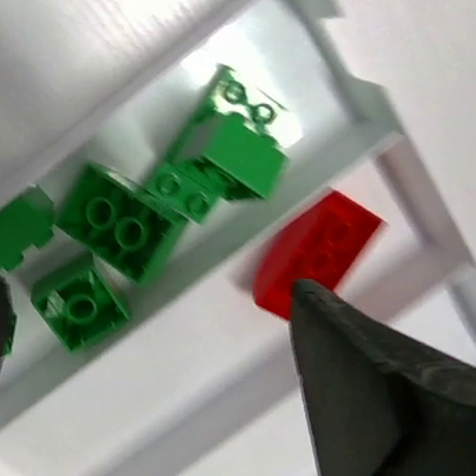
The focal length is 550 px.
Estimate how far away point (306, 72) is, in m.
0.243
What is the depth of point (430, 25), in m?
0.247
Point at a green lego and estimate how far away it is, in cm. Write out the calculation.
Location: (74, 299)
Opposite edges: (56, 271), (103, 336)
Size in pixels = √((103 − 56)² + (336 − 271)²) = 80 px
True size ≈ 3.6 cm
Depth = focal length × true size / size in pixels = 550 × 3.6 / 80 = 24.8 cm
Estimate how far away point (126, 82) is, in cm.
23.3
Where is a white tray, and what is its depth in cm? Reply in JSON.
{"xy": [92, 430], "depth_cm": 29.0}
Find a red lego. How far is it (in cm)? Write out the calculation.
Location: (318, 247)
Opposite edges: (270, 311), (350, 199)
Size in pixels = √((350 − 270)² + (311 − 199)²) = 138 px
True size ≈ 6.3 cm
Depth = focal length × true size / size in pixels = 550 × 6.3 / 138 = 25.1 cm
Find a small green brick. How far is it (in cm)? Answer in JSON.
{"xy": [21, 226], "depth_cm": 21.3}
